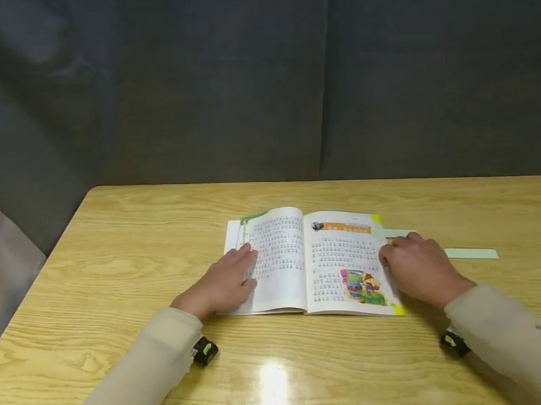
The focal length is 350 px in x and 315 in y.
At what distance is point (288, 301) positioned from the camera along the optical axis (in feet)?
1.646

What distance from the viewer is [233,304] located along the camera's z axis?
18.18 inches

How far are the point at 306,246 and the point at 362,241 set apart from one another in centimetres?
9.2

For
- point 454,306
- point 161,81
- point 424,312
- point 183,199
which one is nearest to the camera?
point 454,306

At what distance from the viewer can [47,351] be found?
48.7 centimetres

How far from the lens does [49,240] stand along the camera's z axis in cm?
64.0

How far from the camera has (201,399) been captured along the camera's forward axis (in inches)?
16.74

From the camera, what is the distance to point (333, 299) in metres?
0.497

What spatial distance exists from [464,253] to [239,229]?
1.210 feet

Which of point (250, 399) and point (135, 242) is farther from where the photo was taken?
point (135, 242)

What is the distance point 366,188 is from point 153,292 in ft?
1.481

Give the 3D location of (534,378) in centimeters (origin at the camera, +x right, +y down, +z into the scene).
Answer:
(24.4, 18.2, 32.3)

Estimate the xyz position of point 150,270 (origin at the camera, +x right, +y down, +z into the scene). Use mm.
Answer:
(-209, 133, 585)

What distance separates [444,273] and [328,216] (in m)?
0.230

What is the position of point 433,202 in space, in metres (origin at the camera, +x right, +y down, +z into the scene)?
(0.295, 0.001, 0.644)

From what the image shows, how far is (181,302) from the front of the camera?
430mm

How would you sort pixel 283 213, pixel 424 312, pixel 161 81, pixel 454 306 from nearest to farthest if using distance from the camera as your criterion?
pixel 454 306 → pixel 424 312 → pixel 161 81 → pixel 283 213

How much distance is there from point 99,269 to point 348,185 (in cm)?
50.8

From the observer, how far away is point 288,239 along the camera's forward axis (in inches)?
22.11

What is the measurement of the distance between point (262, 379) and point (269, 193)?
385mm

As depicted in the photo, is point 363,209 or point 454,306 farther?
point 363,209

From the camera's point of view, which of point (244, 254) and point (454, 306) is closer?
point (454, 306)

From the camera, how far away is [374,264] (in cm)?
54.1
